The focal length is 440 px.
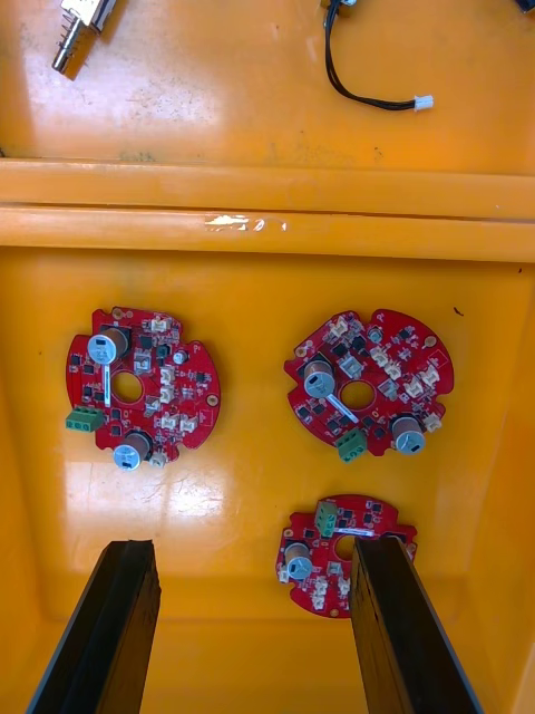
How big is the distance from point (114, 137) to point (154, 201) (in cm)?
7.8

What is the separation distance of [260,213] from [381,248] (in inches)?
1.93

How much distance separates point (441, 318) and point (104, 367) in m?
0.192

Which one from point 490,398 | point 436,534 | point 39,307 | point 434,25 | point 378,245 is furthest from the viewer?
point 436,534

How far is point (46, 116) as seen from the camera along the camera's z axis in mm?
212

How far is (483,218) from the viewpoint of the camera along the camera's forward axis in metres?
0.167

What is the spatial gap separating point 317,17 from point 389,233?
0.115 meters

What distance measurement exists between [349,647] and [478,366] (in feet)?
0.706

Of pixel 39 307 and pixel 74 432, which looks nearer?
pixel 39 307

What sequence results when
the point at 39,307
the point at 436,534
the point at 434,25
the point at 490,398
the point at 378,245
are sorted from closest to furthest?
the point at 378,245, the point at 434,25, the point at 39,307, the point at 490,398, the point at 436,534

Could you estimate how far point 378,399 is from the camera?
0.827 ft

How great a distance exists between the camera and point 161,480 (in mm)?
278

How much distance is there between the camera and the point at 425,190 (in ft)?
0.534

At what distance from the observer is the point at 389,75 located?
0.207m

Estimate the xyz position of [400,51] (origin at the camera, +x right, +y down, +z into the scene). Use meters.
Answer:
(0.068, -0.139, 0.204)

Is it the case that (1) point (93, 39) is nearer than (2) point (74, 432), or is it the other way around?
(1) point (93, 39)

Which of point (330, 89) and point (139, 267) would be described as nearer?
point (330, 89)

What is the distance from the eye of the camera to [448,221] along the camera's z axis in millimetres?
167

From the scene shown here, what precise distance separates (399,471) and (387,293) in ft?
0.381

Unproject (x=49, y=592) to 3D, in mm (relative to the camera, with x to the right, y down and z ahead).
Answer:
(-148, 176, 309)

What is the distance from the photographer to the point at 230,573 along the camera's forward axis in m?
0.303

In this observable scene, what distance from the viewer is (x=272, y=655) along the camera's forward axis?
30.0cm

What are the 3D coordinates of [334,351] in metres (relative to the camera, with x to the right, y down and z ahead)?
(0.043, 0.003, 0.241)
